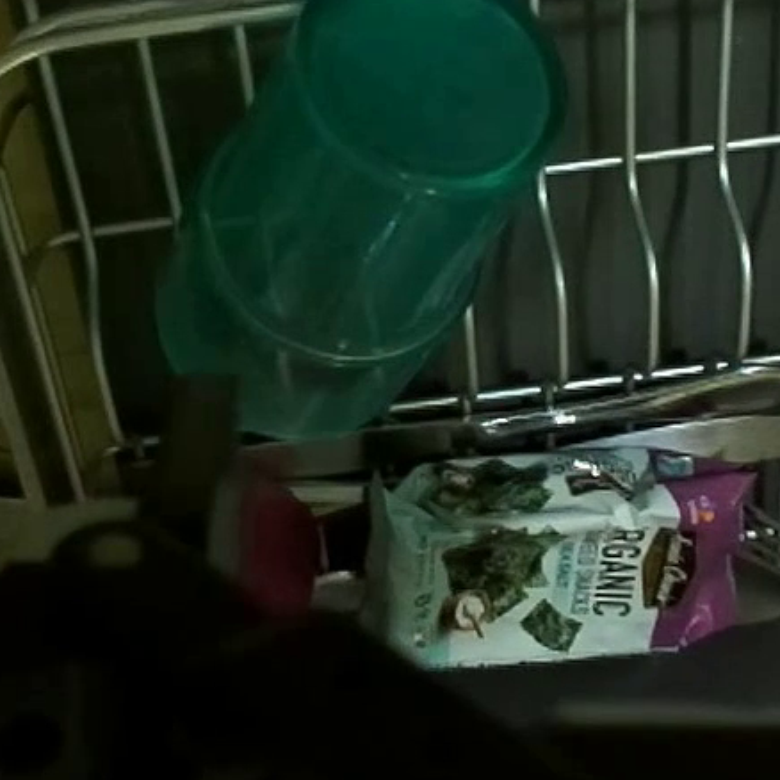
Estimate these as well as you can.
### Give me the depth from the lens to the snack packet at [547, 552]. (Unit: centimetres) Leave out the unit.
46

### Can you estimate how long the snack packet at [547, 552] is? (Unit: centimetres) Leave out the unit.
14

